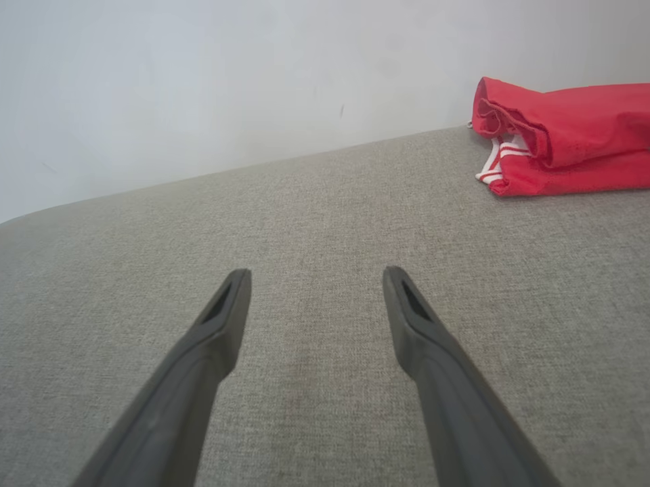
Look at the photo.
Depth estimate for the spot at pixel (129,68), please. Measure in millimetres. Somewhere near 486 mm.
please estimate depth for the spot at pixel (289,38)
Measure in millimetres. Roughly 438 mm from the viewpoint.
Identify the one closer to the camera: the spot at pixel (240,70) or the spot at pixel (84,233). The spot at pixel (84,233) sits closer.
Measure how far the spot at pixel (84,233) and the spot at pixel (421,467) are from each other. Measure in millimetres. Approximately 354 mm.
